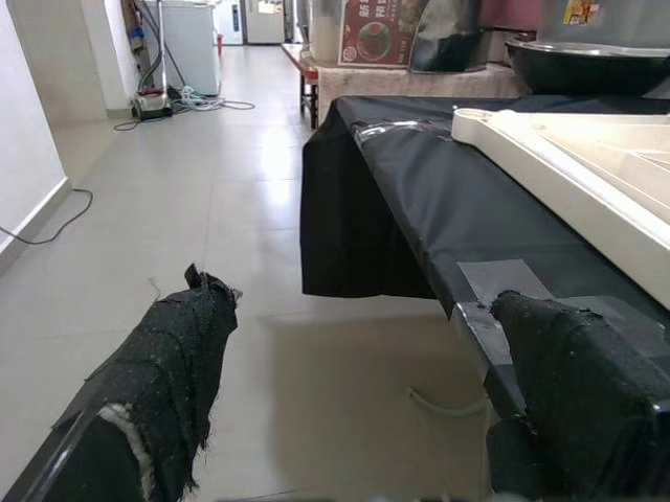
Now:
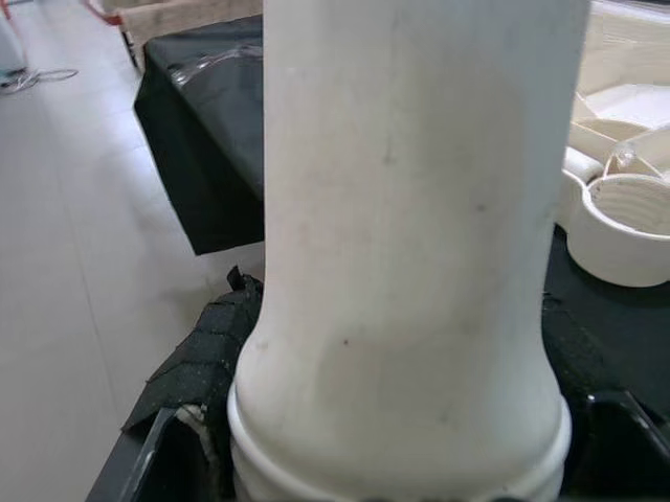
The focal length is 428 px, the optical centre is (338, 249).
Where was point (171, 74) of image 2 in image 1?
[355, 130]
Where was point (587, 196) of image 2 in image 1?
out of view
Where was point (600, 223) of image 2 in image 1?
out of view
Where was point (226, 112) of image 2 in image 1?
[399, 174]
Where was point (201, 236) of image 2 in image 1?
[313, 276]
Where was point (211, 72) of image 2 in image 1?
[391, 136]
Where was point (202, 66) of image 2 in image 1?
[384, 129]
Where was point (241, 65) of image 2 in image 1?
[421, 137]
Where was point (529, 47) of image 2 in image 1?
out of view
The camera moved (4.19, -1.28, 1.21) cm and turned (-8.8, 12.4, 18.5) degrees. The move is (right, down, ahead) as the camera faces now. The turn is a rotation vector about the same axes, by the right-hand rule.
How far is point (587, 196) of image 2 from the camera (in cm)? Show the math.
In image 1: out of view, so can't triangulate
Estimated depth ≈ 23.9 cm
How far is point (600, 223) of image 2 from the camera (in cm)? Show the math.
In image 1: out of view, so can't triangulate
Estimated depth ≈ 22.1 cm
